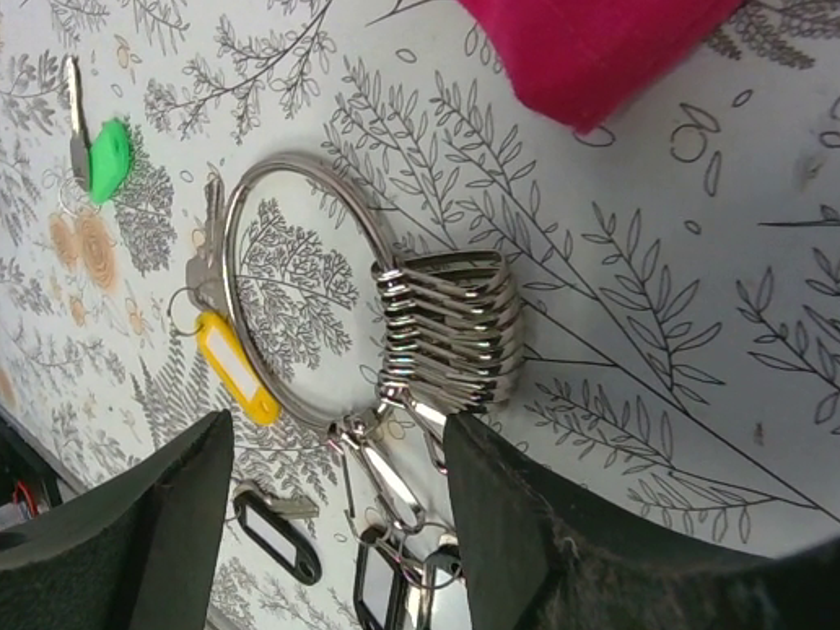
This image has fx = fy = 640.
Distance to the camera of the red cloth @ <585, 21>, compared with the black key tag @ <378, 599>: closer.
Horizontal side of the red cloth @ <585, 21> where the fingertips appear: left
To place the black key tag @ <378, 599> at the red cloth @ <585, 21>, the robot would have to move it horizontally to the right in the image.
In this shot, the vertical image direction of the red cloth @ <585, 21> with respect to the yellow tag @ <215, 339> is up.
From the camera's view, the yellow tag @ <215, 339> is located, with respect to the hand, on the left.
